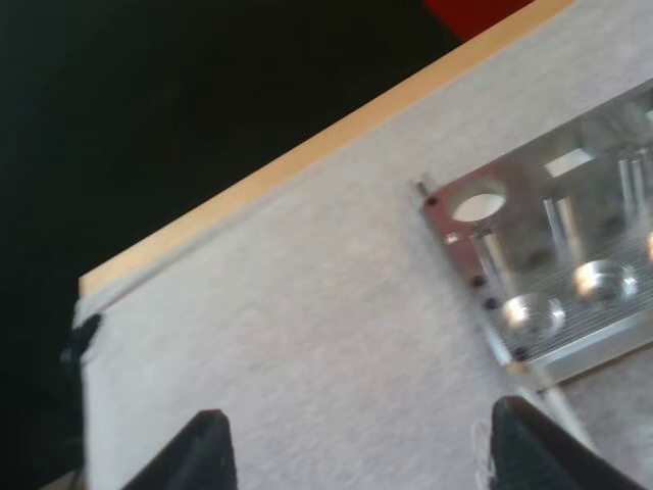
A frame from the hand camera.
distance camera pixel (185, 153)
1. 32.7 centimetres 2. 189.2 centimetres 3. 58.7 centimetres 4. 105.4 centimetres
4
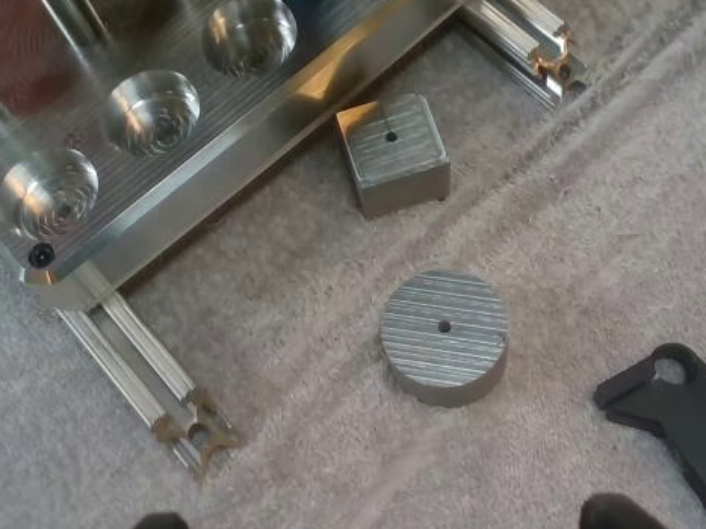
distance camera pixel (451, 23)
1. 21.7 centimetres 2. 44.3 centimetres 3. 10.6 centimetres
2
